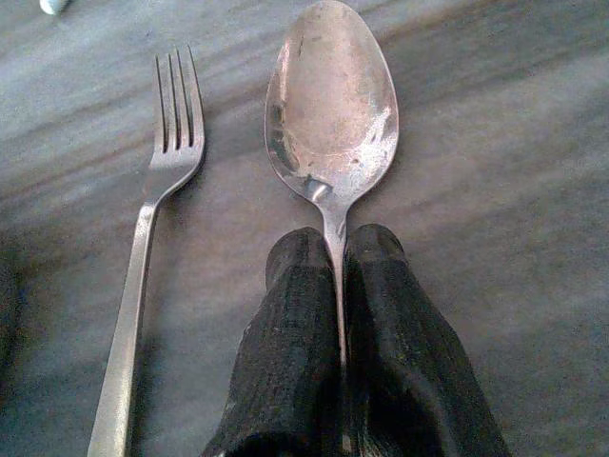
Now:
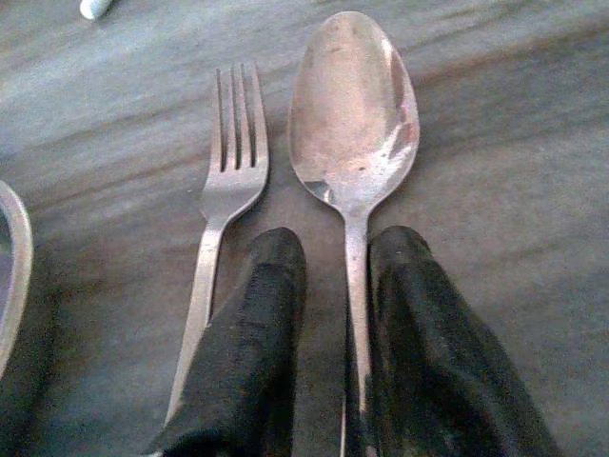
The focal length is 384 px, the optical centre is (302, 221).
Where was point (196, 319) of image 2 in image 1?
[135, 284]
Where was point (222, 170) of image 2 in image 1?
[164, 151]
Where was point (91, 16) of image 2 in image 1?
[52, 12]
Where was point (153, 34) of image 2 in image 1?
[109, 26]
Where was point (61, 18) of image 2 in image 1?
[25, 15]
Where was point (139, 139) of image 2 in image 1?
[94, 128]
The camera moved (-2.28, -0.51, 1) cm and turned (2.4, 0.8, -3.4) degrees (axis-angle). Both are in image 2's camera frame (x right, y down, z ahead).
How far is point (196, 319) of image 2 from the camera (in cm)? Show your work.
Match in image 1: (135, 284)
Lens distortion: small
Without the rotation = (135, 284) rotated by (-2.4, -0.8, 3.4) degrees = (123, 291)
Parallax in x = 123 - 196 = -73 px
Pixels from centre = 123 - 302 = -179 px
Depth = (focal length * move right - pixels from centre * move ahead) / parallax = (384 * (-2.28) - (-179) * 1) / (-73) = (-875.52 - (-179)) / (-73) = -696.52 / (-73) = 9.5 cm
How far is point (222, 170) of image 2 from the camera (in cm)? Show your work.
Match in image 1: (164, 151)
Lens distortion: small
Without the rotation = (164, 151) rotated by (-2.4, -0.8, 3.4) degrees = (163, 159)
Parallax in x = 163 - 222 = -59 px
Pixels from centre = 163 - 302 = -139 px
Depth = (focal length * move right - pixels from centre * move ahead) / parallax = (384 * (-2.28) - (-139) * 1) / (-59) = (-875.52 - (-139)) / (-59) = -736.52 / (-59) = 12.5 cm
